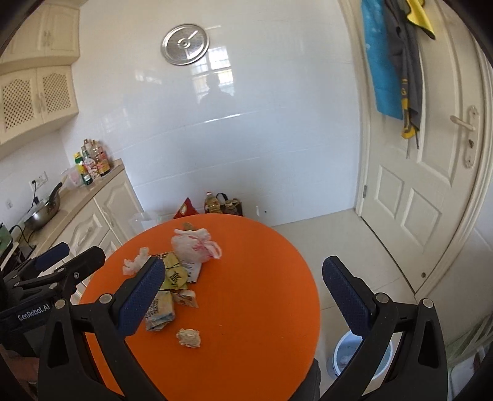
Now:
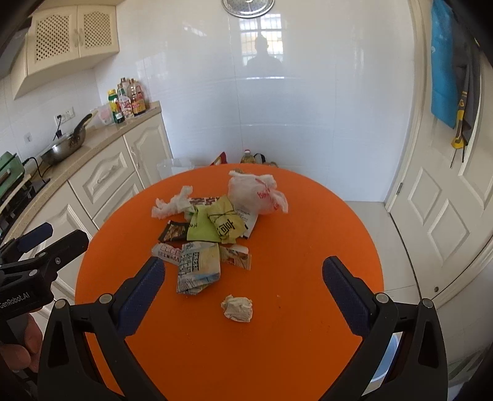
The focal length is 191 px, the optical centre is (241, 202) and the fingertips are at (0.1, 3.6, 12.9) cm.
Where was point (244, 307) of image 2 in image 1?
[193, 336]
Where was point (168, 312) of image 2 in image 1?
[143, 345]
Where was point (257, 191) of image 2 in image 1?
[192, 246]
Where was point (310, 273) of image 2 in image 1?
[246, 304]
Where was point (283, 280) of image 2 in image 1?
[223, 312]
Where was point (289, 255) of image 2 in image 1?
[228, 292]
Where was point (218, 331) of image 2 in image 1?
[178, 355]
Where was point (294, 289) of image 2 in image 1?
[232, 319]
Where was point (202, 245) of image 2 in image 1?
[159, 294]
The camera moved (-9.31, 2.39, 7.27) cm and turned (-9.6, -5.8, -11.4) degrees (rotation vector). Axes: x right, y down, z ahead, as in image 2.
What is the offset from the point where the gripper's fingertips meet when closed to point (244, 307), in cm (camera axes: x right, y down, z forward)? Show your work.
Match in image 1: (193, 336)
Lens distortion: too large to triangulate
Depth by eye ≈ 20.1 cm
Right of the camera ≈ 0.4 cm
Down from the camera ≈ 12.3 cm
From the fingertips = (right, down, depth) − fingertips = (0.4, 12.3, 20.1) − (0.1, 3.6, 12.9) = (0.3, 8.7, 7.2) cm
If I closed now, would that point be between the fingertips? no
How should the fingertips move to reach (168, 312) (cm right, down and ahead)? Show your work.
Match in image 1: (143, 345)
Lens distortion: too large to triangulate
Depth by eye ≈ 22.5 cm
Right of the camera ≈ -10.5 cm
Down from the camera ≈ 15.7 cm
From the fingertips = (right, down, depth) − fingertips = (-10.5, 15.7, 22.5) − (0.1, 3.6, 12.9) = (-10.6, 12.1, 9.6) cm
If I closed now, would that point be between the fingertips? no
